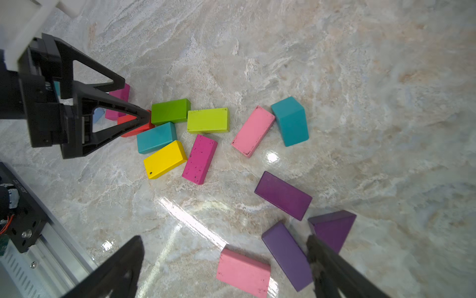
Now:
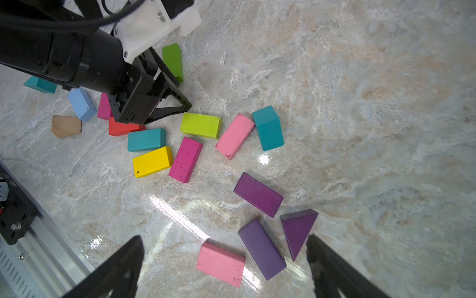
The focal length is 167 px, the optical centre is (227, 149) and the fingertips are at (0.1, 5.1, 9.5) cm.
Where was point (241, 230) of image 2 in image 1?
[264, 235]
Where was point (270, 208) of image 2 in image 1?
[297, 210]
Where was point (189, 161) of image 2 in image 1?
[204, 160]
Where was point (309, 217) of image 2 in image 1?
[346, 220]
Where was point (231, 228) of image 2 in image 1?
[253, 233]
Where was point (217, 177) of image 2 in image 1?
[234, 177]
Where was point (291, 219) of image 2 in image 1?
[324, 222]
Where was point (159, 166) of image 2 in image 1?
[172, 162]
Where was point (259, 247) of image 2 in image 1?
[285, 254]
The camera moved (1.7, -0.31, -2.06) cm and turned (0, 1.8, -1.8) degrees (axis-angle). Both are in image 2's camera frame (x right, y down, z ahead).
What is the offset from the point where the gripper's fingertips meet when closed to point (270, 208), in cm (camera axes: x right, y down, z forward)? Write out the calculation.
In image 1: (297, 210)
Lens distortion: small
Corrected for the turn = (297, 210) rotated by (0, -1.8, 1.8) degrees = (289, 211)
Disparity in x = 289 - 270 = 19 px
Pixels from centre = 289 - 227 = 62 px
Depth = (focal length · move right - pixels from centre · move ahead) / disparity = (167 · 1.7 - 62 · (-2.06)) / 19 = (283.9 - (-127.72)) / 19 = 411.62 / 19 = 21.7 cm
Right of the camera ≈ 5.6 cm
Down from the camera ≈ 7.3 cm
Offset = (right, down, depth) - fingertips = (5.6, 7.3, 21.7) - (0.1, 5.1, 9.5) = (5.5, 2.2, 12.2) cm
Between the fingers? no
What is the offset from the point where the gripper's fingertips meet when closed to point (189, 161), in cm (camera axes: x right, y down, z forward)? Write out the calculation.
In image 1: (204, 160)
Lens distortion: small
Corrected for the turn = (204, 160) rotated by (0, -1.8, 1.8) degrees = (198, 159)
Disparity in x = 198 - 189 = 9 px, too small to triangulate
Estimated depth ≈ 24.8 cm
Right of the camera = (x - centre x) · depth / focal length = (189 - 227) · 24.8 / 167 = -5.6 cm
Down from the camera = (y - centre y) · depth / focal length = (161 - 149) · 24.8 / 167 = 1.8 cm
Offset = (right, down, depth) - fingertips = (-5.6, 1.8, 24.8) - (0.1, 5.1, 9.5) = (-5.7, -3.3, 15.3) cm
Between the fingers? no
